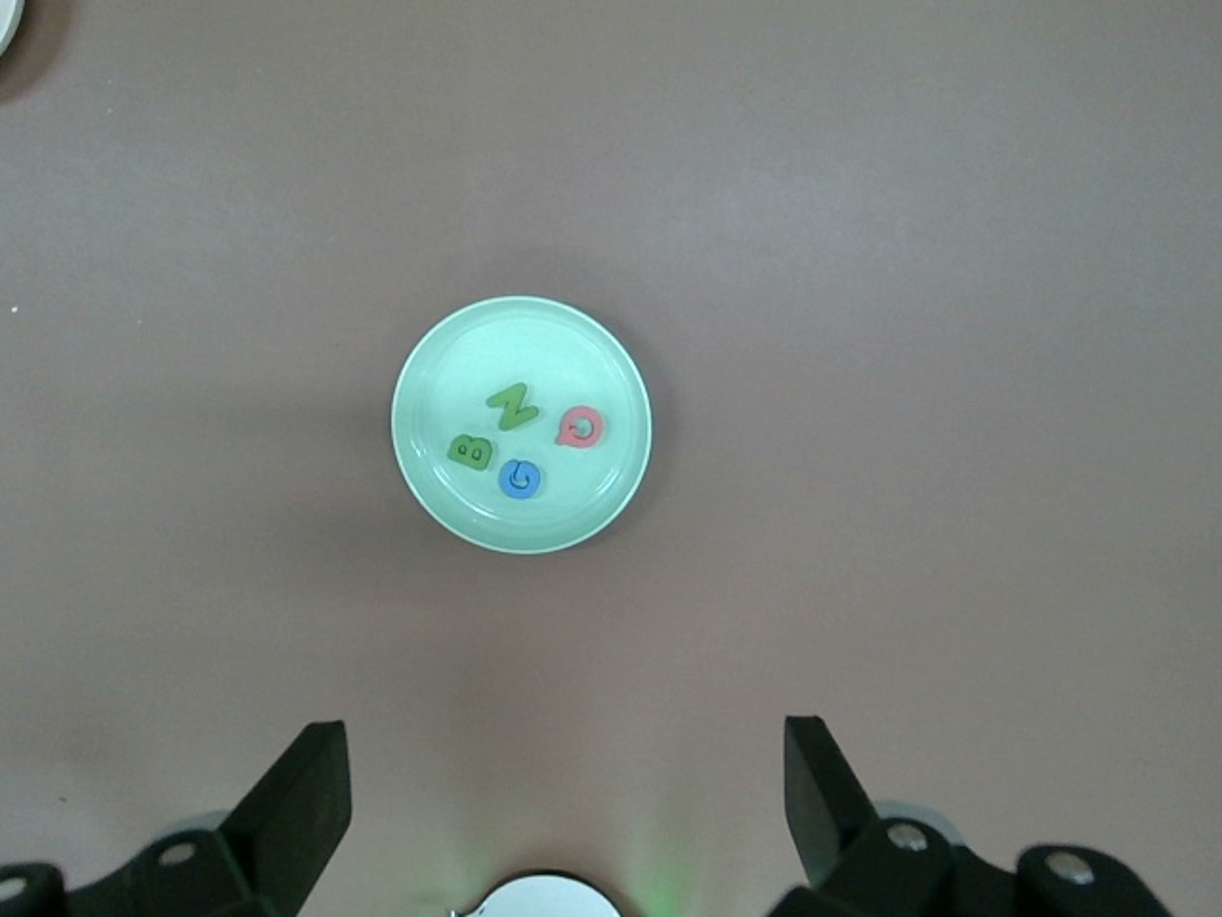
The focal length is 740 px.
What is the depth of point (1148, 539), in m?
0.583
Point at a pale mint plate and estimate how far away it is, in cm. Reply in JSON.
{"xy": [520, 409], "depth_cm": 58.0}
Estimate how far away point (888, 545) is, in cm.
59.3
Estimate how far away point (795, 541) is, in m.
0.597
